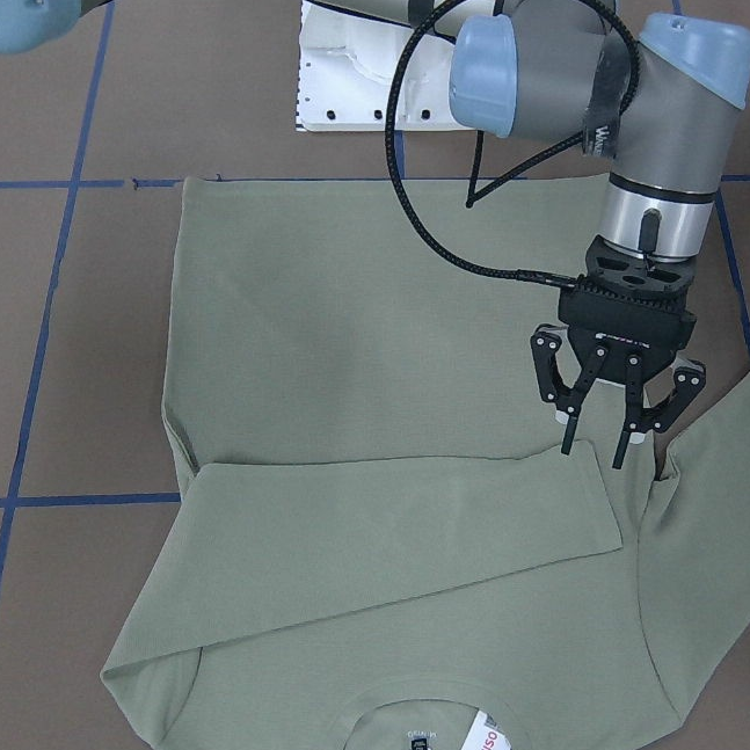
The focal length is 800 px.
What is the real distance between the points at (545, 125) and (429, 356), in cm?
39.3
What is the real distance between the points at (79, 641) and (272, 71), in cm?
73.7
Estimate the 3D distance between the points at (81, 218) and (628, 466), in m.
0.702
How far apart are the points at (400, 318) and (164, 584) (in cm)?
37.5
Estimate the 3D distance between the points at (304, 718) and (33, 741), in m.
0.243
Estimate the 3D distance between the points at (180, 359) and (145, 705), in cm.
35.3
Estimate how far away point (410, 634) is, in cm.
77.2
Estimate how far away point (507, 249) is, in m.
0.959
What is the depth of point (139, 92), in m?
1.032
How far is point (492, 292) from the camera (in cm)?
93.1
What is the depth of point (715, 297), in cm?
95.1
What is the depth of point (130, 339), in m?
0.888
